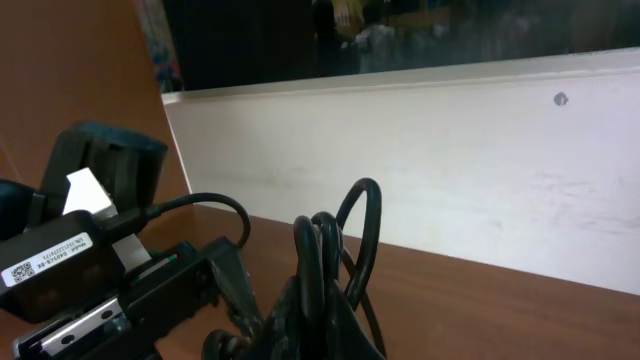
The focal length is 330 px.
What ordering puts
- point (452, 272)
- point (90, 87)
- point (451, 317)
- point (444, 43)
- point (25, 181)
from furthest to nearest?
point (90, 87) > point (25, 181) > point (452, 272) > point (444, 43) > point (451, 317)

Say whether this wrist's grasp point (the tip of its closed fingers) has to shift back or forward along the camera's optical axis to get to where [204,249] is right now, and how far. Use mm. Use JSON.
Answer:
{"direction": "forward", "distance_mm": 112}

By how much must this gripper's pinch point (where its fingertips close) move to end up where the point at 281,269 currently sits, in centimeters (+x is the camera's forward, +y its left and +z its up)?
(65.2, 8.2, -17.4)

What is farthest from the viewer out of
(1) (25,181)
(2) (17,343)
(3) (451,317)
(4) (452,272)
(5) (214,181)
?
(5) (214,181)

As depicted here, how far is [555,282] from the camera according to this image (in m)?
0.590

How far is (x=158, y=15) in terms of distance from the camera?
3.187ft

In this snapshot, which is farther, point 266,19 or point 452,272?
point 266,19

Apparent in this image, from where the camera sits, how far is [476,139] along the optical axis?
1.911 ft

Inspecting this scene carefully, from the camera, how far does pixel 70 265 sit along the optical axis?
142 mm

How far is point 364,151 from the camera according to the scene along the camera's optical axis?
28.19 inches

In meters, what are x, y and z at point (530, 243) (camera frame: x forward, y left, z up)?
(0.600, -0.397, -0.121)

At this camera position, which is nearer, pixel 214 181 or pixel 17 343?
pixel 17 343

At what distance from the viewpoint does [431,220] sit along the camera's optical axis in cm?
69.3

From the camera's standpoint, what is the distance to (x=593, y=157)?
50.0 cm

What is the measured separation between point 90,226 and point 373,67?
2.116 ft

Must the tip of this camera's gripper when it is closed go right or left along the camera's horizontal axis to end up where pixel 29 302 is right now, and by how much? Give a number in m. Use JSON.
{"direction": "left", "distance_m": 0.124}

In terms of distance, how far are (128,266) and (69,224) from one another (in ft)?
0.202

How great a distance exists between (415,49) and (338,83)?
168 mm

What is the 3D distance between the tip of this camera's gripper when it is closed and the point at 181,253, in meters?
0.142

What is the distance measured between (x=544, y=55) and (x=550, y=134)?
130 mm

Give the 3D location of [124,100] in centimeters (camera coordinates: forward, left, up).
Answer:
(92.6, 55.4, 22.4)

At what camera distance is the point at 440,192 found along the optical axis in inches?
25.87

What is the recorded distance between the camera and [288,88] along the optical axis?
0.769m

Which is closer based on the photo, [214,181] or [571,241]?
[571,241]

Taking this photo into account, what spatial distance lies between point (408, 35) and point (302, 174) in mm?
404

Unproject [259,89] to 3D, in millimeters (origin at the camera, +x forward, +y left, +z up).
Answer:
(822, 147, 226)

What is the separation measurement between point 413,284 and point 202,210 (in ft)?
2.490
